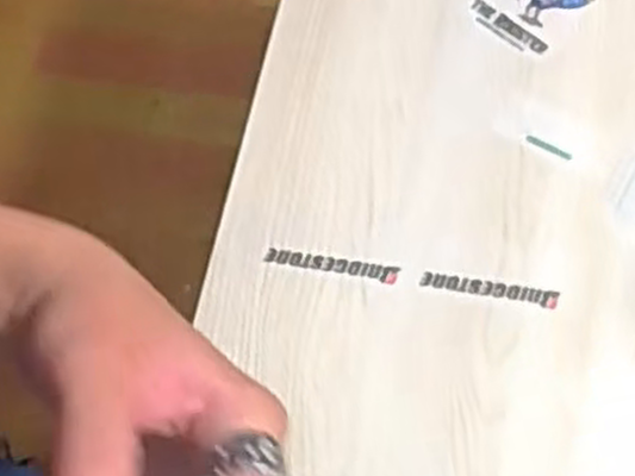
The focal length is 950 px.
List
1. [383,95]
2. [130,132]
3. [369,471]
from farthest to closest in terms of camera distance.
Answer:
[130,132] > [383,95] > [369,471]

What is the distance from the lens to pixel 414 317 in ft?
2.181

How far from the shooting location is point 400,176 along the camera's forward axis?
0.694 m

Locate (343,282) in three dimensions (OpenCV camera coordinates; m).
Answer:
(0.019, 0.032, 0.676)

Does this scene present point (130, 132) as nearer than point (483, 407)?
No

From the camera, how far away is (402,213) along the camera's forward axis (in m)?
0.685

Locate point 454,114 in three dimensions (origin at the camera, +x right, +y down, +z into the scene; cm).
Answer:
(10.3, -9.2, 70.6)

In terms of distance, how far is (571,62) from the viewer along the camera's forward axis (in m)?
0.716

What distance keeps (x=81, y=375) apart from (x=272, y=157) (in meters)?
0.441

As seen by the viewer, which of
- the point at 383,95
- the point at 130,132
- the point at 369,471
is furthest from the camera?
the point at 130,132

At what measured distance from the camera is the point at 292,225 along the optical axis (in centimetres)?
69.0

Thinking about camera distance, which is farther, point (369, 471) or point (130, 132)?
point (130, 132)

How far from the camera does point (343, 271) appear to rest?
678 millimetres

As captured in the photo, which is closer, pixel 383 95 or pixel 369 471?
pixel 369 471

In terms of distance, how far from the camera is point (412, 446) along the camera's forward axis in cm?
64.4

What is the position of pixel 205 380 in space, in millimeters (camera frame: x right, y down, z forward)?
(-35, 45, 299)

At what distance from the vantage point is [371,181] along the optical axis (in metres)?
0.693

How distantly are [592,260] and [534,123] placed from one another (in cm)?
11.2

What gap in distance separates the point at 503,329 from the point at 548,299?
38mm

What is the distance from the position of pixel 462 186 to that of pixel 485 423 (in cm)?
16.9

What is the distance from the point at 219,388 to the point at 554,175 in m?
0.447

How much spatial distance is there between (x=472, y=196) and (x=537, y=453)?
0.606 feet

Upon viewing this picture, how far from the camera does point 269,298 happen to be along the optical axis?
679 mm
